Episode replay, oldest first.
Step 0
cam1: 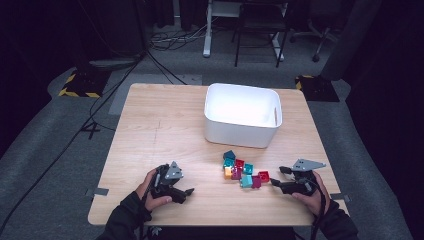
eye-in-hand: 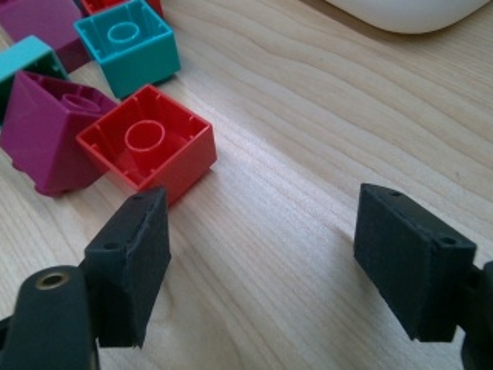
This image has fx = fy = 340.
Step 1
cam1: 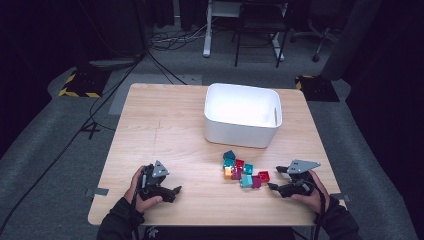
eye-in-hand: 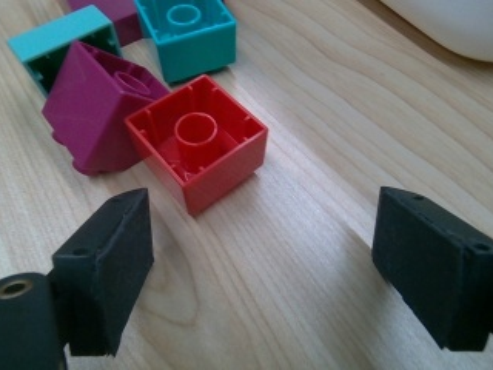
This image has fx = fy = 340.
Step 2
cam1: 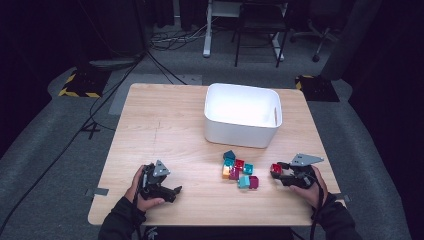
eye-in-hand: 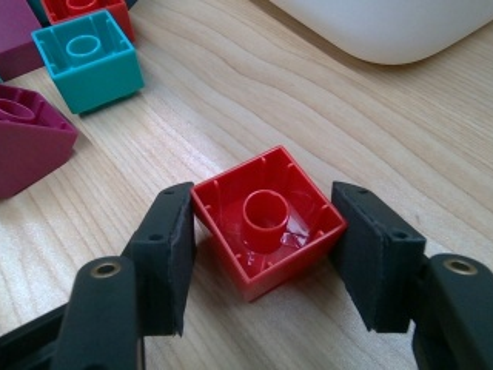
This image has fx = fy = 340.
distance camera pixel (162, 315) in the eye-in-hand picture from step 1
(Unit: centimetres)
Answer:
9.5cm.
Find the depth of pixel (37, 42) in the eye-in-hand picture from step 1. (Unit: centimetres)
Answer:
11.1cm.
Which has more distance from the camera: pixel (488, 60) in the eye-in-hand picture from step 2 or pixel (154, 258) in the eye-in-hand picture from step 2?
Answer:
Pixel (488, 60) in the eye-in-hand picture from step 2.
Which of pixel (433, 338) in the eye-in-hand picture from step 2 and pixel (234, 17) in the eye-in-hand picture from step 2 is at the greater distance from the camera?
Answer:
Pixel (234, 17) in the eye-in-hand picture from step 2.
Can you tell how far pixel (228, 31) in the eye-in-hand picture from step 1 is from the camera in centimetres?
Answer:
12.7cm.
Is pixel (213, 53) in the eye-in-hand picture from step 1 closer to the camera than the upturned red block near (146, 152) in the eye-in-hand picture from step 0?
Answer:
No.
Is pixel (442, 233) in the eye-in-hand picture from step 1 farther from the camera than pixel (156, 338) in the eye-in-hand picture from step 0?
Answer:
No.
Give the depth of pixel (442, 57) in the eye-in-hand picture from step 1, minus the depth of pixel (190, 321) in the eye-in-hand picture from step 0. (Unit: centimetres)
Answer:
5.7cm.
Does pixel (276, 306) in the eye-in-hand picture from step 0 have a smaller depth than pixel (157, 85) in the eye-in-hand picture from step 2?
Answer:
Yes.
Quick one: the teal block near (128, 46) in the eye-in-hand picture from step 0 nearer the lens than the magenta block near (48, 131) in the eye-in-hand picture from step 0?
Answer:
No.
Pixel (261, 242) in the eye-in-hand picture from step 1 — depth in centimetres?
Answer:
10.7cm.
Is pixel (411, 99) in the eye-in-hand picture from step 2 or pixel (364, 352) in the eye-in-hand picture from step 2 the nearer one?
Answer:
Pixel (364, 352) in the eye-in-hand picture from step 2.
